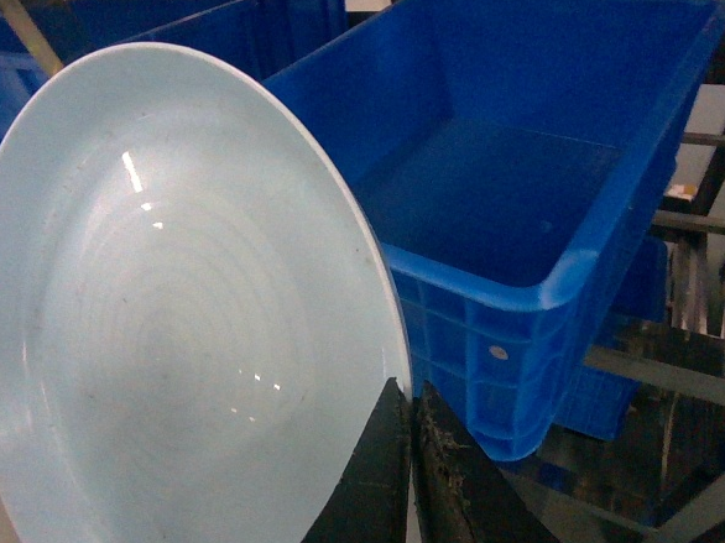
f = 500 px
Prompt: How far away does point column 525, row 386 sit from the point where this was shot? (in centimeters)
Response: roughly 27.7 cm

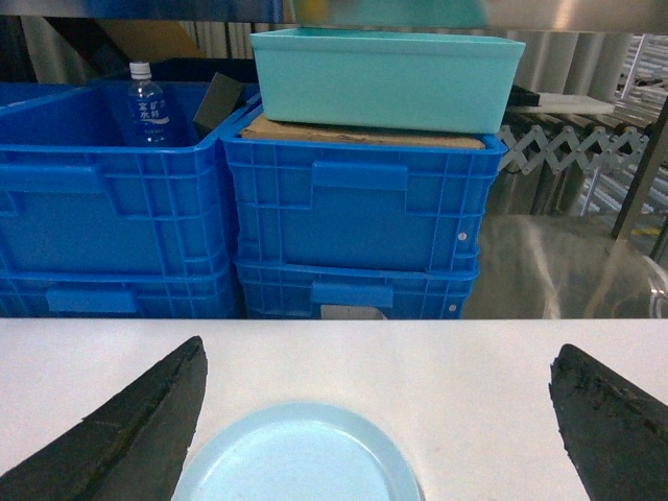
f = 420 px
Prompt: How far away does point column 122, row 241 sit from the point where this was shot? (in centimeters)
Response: roughly 47.0 cm

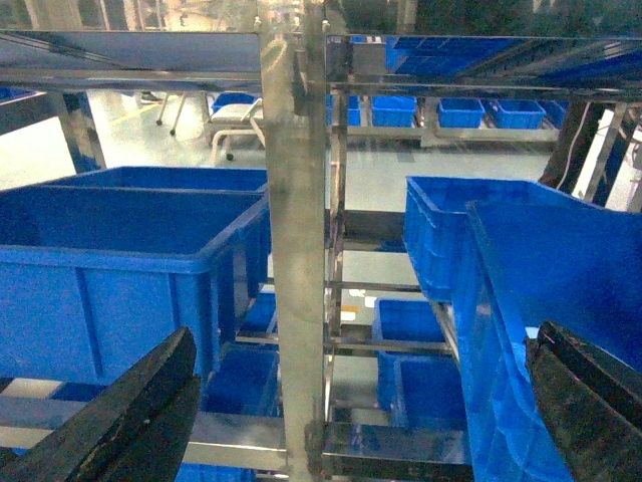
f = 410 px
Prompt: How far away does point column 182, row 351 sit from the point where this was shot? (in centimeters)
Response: roughly 9.3 cm

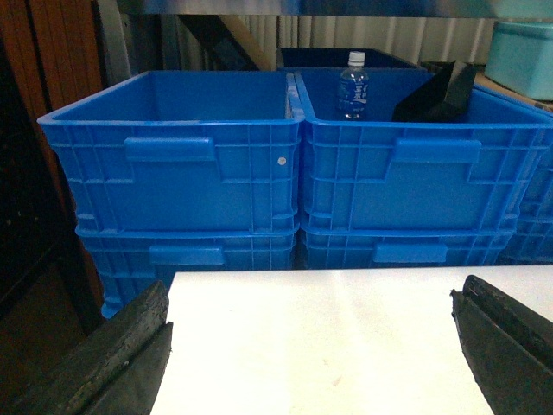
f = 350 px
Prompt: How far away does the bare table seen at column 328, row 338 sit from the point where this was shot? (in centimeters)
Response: roughly 39.4 cm

